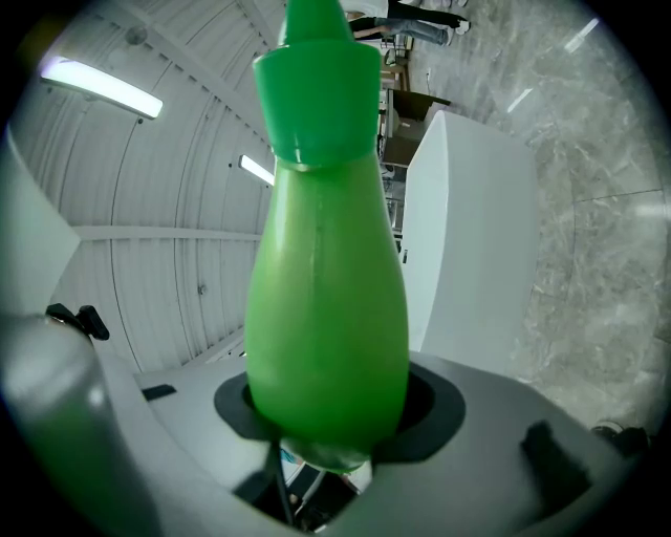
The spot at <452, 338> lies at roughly 57 cm from the camera.
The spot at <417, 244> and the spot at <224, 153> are 278 cm apart.
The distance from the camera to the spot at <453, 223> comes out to 51 cm.
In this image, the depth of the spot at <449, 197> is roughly 50 cm.
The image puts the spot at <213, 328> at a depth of 205 cm.
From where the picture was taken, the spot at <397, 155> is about 153 cm away.
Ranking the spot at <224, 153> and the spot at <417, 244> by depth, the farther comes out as the spot at <224, 153>.
